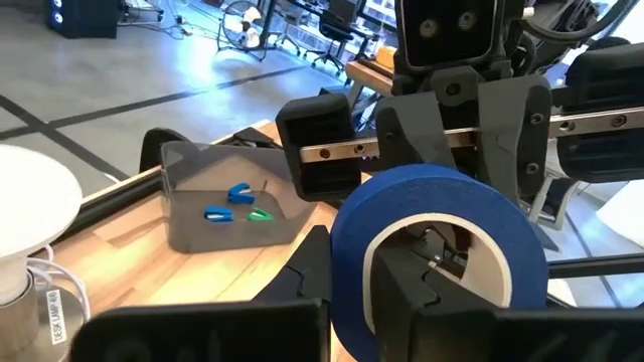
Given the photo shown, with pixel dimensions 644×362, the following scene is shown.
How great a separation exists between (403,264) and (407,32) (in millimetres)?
135

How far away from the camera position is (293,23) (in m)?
4.475

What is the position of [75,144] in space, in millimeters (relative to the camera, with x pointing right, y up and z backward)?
(-1299, 209, -1687)

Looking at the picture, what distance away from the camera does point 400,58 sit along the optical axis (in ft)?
0.588

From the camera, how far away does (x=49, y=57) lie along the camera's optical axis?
2297 mm

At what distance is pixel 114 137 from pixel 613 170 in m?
2.175

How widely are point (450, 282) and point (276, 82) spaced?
3799 millimetres

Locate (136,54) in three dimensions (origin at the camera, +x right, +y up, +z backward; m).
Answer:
(-1.669, 1.151, -2.868)

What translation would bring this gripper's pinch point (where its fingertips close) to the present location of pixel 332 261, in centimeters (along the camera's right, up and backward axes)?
(-0.8, 0.1, 3.2)

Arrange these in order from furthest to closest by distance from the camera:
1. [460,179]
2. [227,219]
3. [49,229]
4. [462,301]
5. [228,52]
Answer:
[228,52] → [227,219] → [49,229] → [460,179] → [462,301]

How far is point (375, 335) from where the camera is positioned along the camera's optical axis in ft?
0.281

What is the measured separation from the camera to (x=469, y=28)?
6.40 inches

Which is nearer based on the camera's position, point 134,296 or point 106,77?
point 134,296

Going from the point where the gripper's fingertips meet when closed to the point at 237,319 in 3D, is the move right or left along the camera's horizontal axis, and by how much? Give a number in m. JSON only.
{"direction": "left", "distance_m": 0.019}

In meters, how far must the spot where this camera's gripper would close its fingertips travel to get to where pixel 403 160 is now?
0.068

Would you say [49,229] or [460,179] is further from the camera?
[49,229]

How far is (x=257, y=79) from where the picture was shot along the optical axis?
11.505 feet

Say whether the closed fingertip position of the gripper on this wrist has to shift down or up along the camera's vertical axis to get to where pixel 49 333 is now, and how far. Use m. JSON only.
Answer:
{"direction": "down", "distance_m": 0.104}

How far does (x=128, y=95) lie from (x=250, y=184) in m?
2.262

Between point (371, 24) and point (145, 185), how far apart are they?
4.283m

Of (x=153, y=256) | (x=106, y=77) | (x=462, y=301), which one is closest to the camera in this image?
(x=462, y=301)

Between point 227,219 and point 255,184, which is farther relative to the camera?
point 255,184

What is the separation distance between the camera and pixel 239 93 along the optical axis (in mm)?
3046

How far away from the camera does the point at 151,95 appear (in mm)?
2402

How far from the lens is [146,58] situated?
289.0cm

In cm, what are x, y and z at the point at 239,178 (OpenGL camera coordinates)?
(-13.6, 0.9, -52.7)

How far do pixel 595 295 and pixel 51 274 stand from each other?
316.1 centimetres
